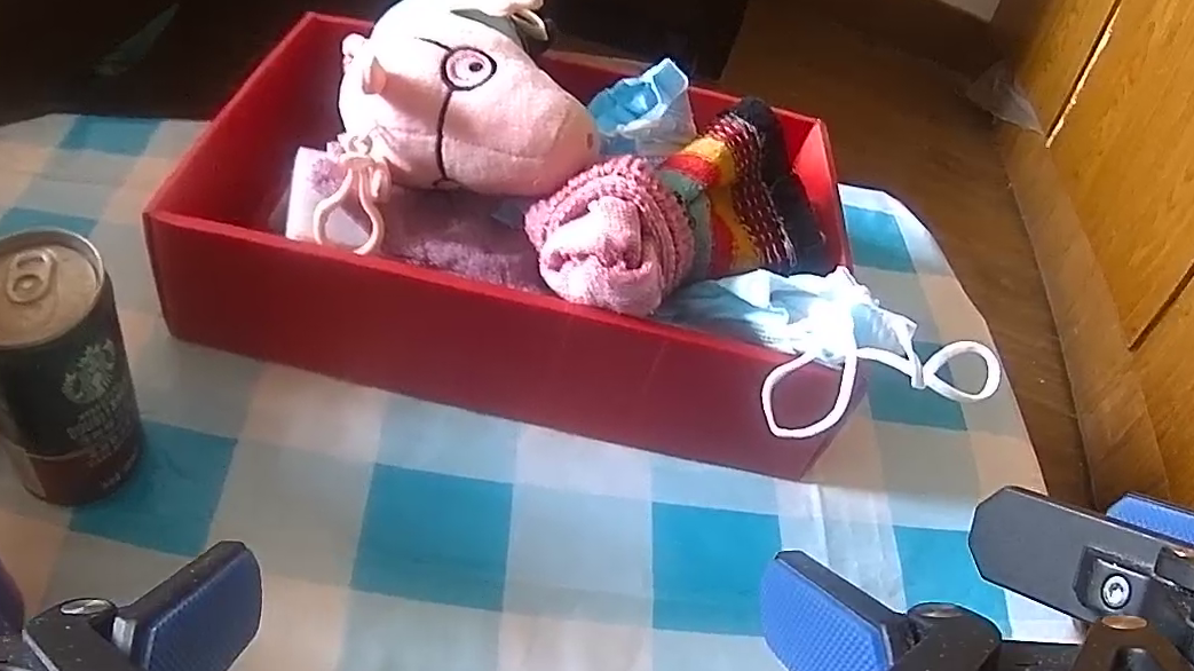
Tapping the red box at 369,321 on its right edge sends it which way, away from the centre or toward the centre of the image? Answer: Away from the centre.
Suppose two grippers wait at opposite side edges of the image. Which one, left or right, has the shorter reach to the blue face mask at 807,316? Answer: Right.
